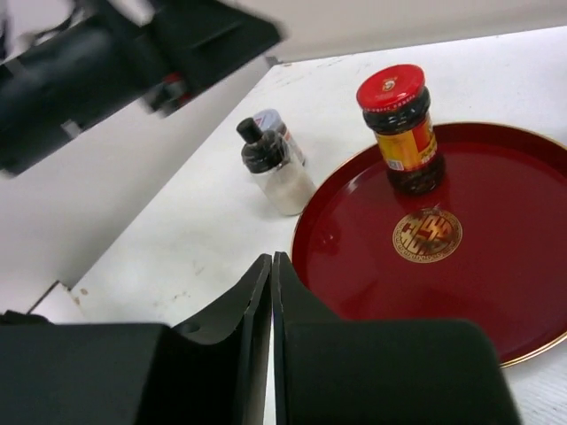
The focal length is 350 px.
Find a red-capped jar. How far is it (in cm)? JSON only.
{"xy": [394, 101], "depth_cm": 31.9}
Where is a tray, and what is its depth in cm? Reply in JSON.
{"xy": [471, 250], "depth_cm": 33.6}
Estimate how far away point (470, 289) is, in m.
0.313
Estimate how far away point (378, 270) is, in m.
0.369
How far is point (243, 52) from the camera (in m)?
0.234
